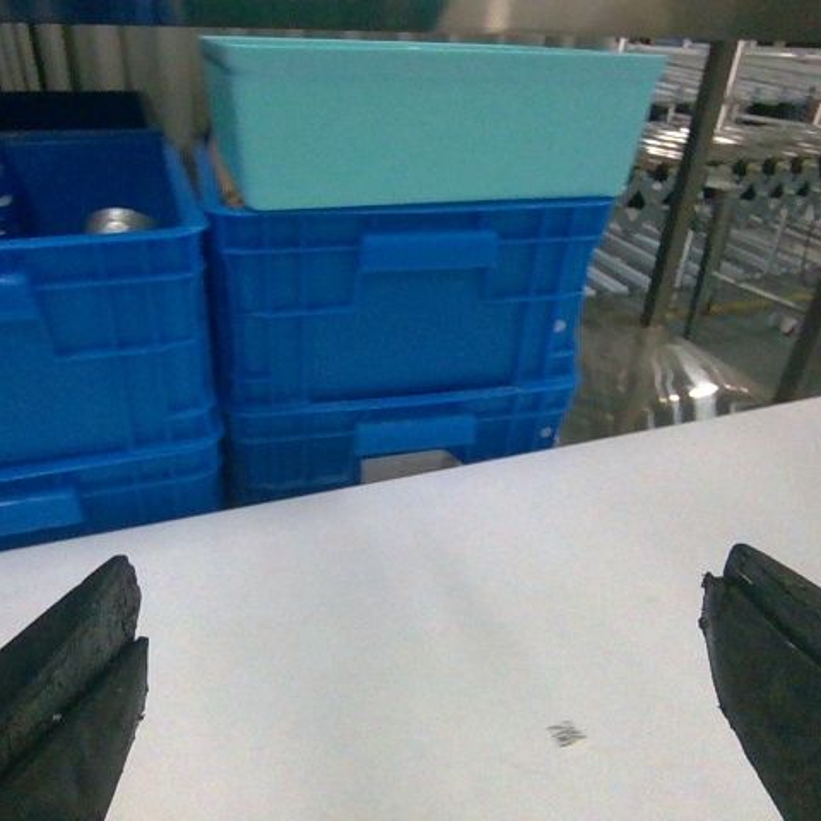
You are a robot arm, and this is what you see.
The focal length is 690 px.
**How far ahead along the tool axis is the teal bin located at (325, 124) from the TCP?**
approx. 16 in

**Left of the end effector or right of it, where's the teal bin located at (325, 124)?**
left

